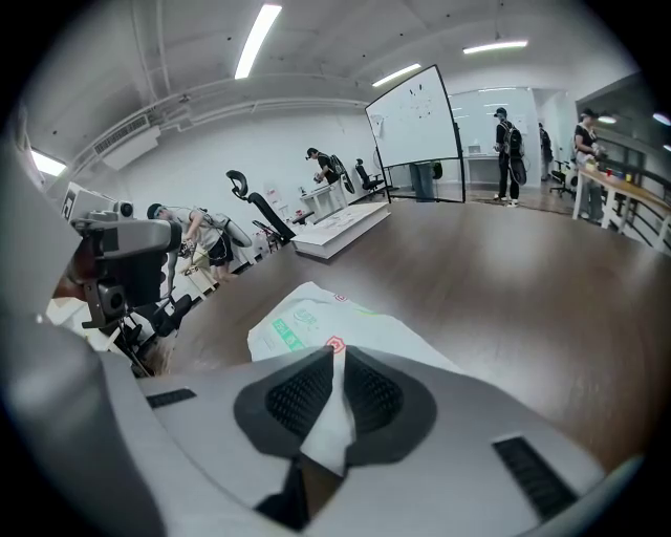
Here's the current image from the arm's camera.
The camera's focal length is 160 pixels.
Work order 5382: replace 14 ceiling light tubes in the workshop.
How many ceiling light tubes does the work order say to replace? The work order says to replace 14 ceiling light tubes.
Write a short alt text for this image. Fisheye view from a gripper reaching over a brown table in a busy workroom.
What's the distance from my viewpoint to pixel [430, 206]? The distance between the lens and pixel [430, 206] is 41.9 centimeters.
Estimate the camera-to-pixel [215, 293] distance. Pixel [215, 293] sits 40.9 centimeters from the camera.
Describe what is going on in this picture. A wide fisheye view looks over a gripper at a brown tabletop, where a white plastic bag with green and red printing lies by the jaws and a flat white box sits further back. Behind the table is a bright room with white walls, strip lights, office chairs and a whiteboard on a stand. Several people in caps are standing or leaning over around the room, some wearing backpacks.
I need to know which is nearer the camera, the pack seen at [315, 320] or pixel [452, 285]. Of pixel [452, 285] and the pack seen at [315, 320], the one nearer the lens is the pack seen at [315, 320].
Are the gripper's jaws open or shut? Slightly open
